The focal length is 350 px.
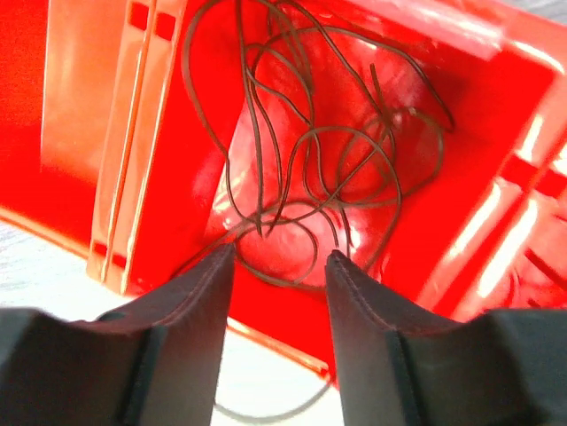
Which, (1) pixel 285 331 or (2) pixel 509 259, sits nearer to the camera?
(2) pixel 509 259

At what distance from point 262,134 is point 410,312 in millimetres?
132

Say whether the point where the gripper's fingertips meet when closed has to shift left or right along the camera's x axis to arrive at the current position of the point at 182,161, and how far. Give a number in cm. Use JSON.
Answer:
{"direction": "left", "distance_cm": 4.0}

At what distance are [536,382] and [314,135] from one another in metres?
0.159

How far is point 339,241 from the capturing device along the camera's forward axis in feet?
0.647

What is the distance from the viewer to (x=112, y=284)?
0.145 meters

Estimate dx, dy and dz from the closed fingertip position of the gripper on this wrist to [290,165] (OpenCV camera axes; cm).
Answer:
(0.6, -4.4, 3.9)

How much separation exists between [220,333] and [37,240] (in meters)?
0.213

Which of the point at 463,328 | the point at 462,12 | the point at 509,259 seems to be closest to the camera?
the point at 463,328

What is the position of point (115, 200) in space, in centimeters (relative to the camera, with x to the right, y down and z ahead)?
(-6.4, -0.5, 13.0)

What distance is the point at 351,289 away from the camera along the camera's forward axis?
0.317 ft

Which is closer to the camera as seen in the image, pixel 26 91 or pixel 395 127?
pixel 395 127

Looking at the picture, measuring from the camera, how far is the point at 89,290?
26.1cm

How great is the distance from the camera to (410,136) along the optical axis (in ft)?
0.552

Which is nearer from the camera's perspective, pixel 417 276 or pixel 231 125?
pixel 417 276

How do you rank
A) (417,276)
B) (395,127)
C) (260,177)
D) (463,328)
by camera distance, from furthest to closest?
(260,177)
(395,127)
(417,276)
(463,328)

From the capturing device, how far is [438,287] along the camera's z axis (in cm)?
12.2

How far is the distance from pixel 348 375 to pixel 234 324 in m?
0.097

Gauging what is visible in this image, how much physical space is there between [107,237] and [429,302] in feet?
0.412

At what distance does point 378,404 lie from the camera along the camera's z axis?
7.2 centimetres

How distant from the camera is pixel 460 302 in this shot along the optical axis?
115 mm

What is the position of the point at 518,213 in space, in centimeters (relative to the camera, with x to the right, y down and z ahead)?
(7.0, 0.0, 10.3)

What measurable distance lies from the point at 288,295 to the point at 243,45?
140mm

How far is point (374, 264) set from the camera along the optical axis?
19.4 centimetres

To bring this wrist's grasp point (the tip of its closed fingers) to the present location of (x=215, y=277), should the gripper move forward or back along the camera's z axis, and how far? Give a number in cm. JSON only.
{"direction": "back", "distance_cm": 3.9}

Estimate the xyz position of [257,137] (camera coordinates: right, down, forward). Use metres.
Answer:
(-0.015, -0.041, 0.187)

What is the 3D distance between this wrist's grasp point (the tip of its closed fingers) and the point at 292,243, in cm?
5.6
